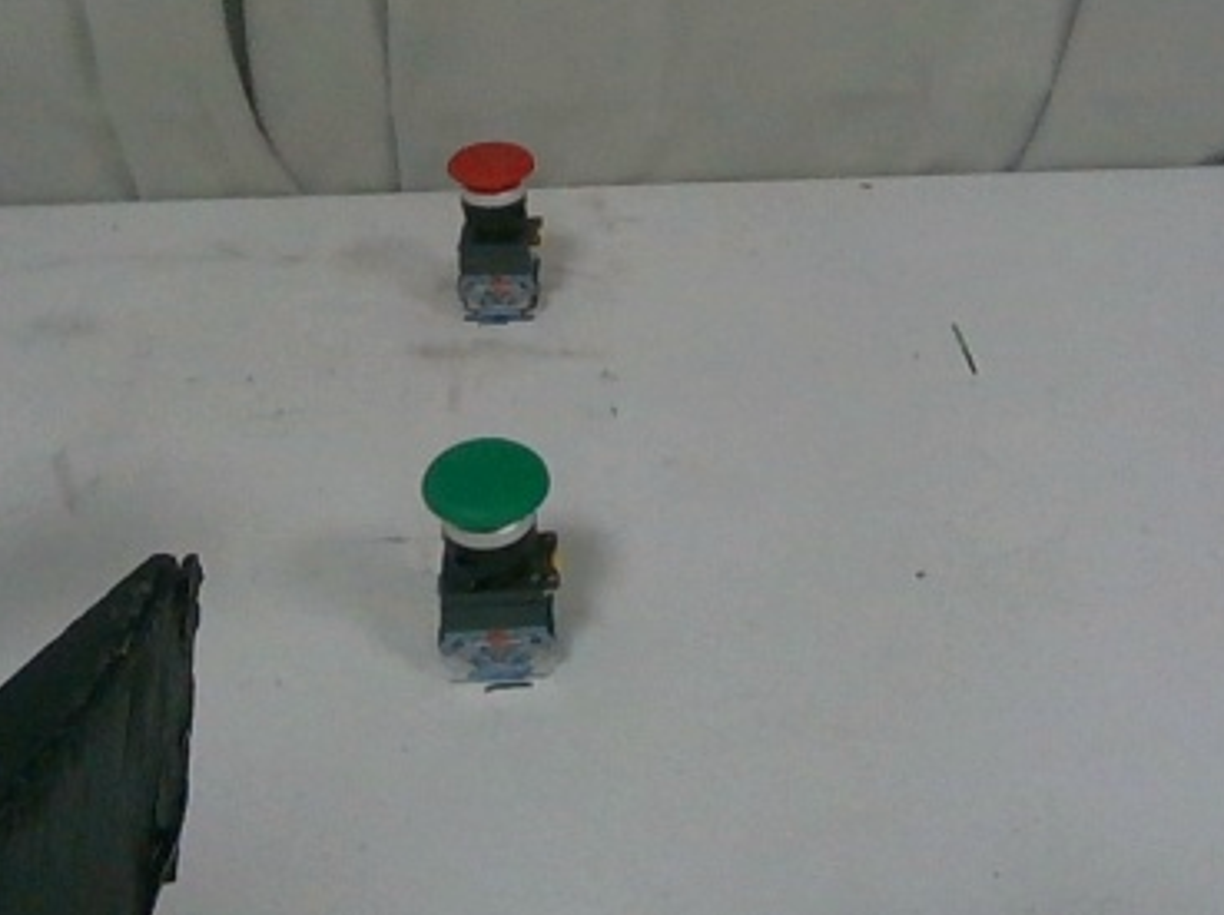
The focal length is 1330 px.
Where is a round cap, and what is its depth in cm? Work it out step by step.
Location: (489, 482)
Edge pixels: (446, 528), (526, 448)
Apparent size = √((526 - 446)² + (528 - 448)²) = 113 px
Actual size ≈ 3.6 cm
Distance = focal length · actual size / apparent size = 1330 · 3.6 / 113 = 42.4 cm
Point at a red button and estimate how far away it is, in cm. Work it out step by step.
Location: (489, 167)
Edge pixels: (449, 167), (532, 167)
Apparent size = 532 - 449 = 83 px
Actual size ≈ 3.7 cm
Distance = focal length · actual size / apparent size = 1330 · 3.7 / 83 = 59.3 cm
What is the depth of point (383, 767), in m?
0.40
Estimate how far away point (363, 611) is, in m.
0.46
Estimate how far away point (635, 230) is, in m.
0.68
